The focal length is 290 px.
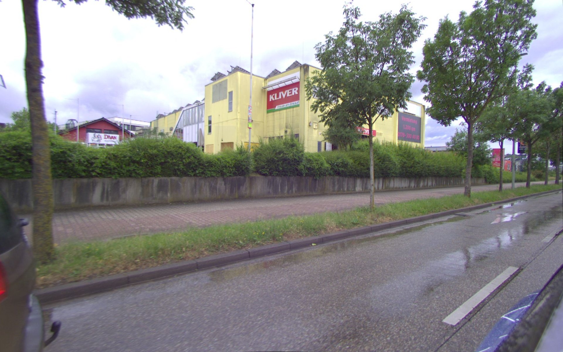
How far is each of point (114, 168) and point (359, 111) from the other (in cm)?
867

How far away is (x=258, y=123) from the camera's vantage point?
34035mm

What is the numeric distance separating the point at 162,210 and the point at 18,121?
89129mm

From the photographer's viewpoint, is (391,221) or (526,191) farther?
(526,191)

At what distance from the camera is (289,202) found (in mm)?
11943

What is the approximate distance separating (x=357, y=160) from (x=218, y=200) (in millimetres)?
9924

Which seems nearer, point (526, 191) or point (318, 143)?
point (526, 191)

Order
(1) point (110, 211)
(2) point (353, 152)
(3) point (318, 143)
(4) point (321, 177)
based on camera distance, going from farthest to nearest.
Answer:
(3) point (318, 143) → (2) point (353, 152) → (4) point (321, 177) → (1) point (110, 211)

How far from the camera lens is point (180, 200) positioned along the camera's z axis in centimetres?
1119

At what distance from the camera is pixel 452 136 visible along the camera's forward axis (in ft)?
114

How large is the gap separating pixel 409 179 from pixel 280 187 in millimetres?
13307

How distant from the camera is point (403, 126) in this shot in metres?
43.0

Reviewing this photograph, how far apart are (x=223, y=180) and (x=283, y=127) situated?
20835 millimetres

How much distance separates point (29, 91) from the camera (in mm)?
3933

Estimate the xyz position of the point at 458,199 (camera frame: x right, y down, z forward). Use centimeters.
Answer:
(834, 121, 1346)

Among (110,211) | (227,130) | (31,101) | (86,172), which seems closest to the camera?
(31,101)

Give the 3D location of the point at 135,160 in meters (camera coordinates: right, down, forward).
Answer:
(-4.94, -0.41, 10.07)

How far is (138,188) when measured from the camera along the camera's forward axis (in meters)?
10.3

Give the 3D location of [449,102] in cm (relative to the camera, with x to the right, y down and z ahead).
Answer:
(878, -345, 1486)

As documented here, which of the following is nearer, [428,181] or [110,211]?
[110,211]

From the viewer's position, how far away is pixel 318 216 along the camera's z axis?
829 centimetres

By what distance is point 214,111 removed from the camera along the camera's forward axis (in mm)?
36164

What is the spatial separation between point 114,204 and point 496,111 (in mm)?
22390
